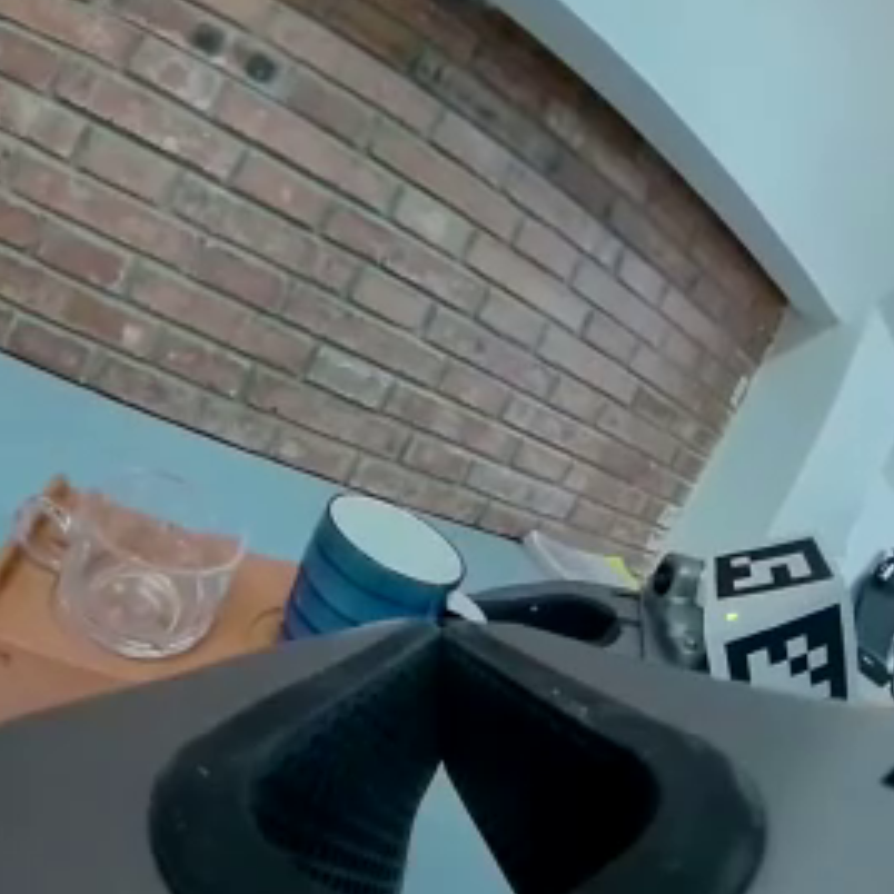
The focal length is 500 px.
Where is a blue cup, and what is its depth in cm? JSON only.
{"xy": [375, 562], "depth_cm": 20.9}
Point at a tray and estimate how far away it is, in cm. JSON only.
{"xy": [21, 662], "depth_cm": 15.8}
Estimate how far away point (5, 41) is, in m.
0.40
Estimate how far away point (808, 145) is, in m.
0.66
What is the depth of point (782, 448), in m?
0.86
